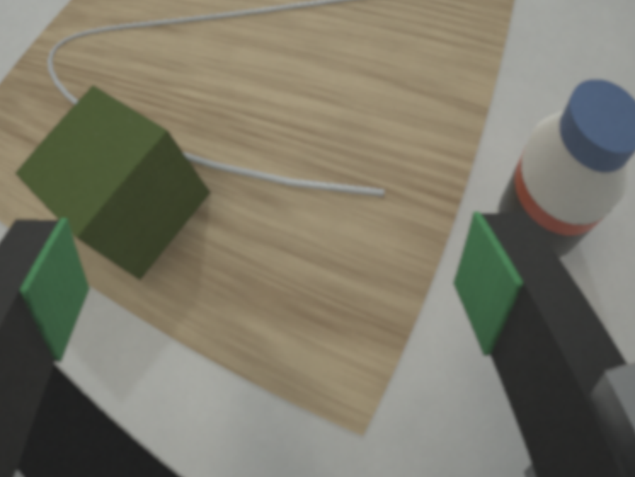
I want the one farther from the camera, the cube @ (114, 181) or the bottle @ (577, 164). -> the cube
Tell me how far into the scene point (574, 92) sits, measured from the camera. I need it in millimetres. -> 133 mm
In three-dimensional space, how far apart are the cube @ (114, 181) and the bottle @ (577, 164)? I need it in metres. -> 0.182 m
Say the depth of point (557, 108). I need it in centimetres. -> 24.2 cm
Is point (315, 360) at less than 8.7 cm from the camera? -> no
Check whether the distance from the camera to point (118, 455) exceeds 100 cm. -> no
